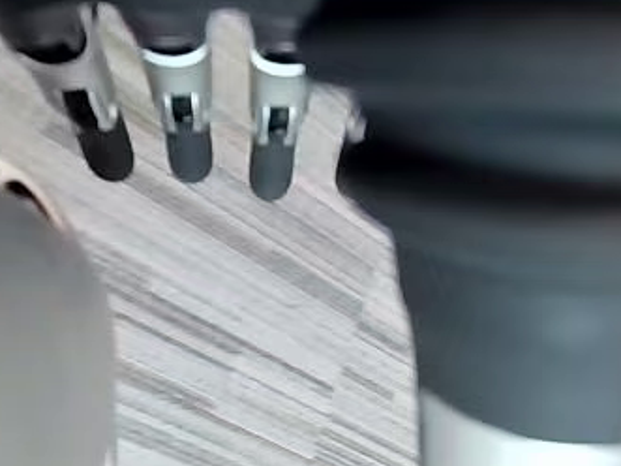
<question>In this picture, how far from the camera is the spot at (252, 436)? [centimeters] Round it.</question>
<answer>Its depth is about 59cm.</answer>
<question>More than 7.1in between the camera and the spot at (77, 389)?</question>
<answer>No.</answer>
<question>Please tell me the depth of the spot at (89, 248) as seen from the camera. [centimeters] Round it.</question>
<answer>The depth is 54cm.</answer>
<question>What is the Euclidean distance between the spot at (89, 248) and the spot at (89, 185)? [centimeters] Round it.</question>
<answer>~6cm</answer>
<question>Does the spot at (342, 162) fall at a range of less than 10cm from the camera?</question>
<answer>Yes.</answer>
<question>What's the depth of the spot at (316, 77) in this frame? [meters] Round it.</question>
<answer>Close to 0.07m.</answer>
